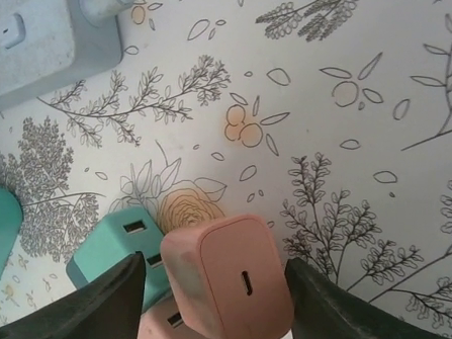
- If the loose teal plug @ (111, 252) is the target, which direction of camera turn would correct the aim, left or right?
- Left.
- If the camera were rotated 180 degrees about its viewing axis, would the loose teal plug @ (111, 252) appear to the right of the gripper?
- Yes.
